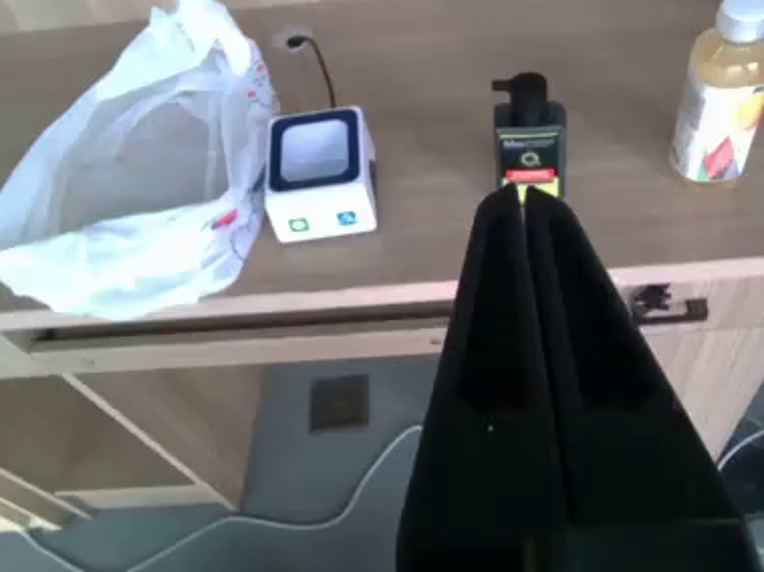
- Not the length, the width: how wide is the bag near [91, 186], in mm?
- My estimate is 309 millimetres.
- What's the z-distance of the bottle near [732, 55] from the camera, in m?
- Roughly 0.477 metres from the viewpoint.
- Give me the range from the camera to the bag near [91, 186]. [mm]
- 652 millimetres or so.
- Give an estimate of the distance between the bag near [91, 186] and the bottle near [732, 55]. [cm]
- roughly 60.0 centimetres
